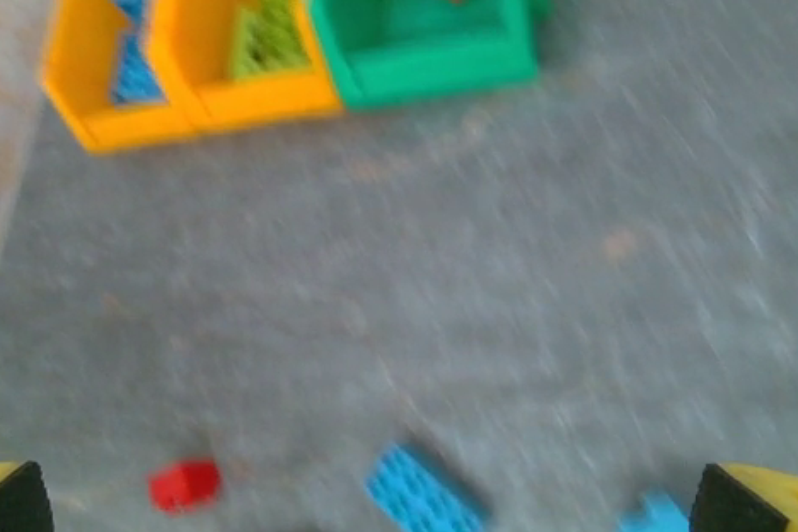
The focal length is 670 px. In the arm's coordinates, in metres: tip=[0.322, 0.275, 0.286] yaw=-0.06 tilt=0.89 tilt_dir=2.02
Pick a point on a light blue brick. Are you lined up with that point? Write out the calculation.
Light blue brick: at (430, 505)
Spot straight below the gripper: (655, 458)
Gap right in the image ≈ -0.108 m
Gap up in the image ≈ -0.024 m
Image right, in the arm's axes = (cos(yaw), sin(yaw)) = (cos(-0.06), sin(-0.06)) = (0.998, -0.060)
Image up, in the arm's axes = (-sin(yaw), cos(yaw)) = (0.060, 0.998)
Move = gap right * image right + gap up * image up = -0.108 * (0.998, -0.060) + (-0.024) * (0.060, 0.998) = (-0.109, -0.017) m
New position = tip + move = (0.322, 0.275) + (-0.109, -0.017) = (0.213, 0.258) m
Distance to move = sqrt((-0.109)^2 + (-0.017)^2) = 0.110 m
Lined up (within 0.02 m)? 0.110 >= 0.02, so no
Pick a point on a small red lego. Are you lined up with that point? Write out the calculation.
Small red lego: at (183, 486)
Spot straight below the gripper: (655, 458)
Gap right in the image ≈ -0.267 m
Gap up in the image ≈ -0.019 m
Image right, in the arm's axes = (cos(yaw), sin(yaw)) = (cos(-0.06), sin(-0.06)) = (0.998, -0.060)
Image up, in the arm's axes = (-sin(yaw), cos(yaw)) = (0.060, 0.998)
Move = gap right * image right + gap up * image up = -0.267 * (0.998, -0.060) + (-0.019) * (0.060, 0.998) = (-0.268, -0.003) m
New position = tip + move = (0.322, 0.275) + (-0.268, -0.003) = (0.054, 0.272) m
Distance to move = sqrt((-0.268)^2 + (-0.003)^2) = 0.268 m
Lined up (within 0.02 m)? 0.268 >= 0.02, so no
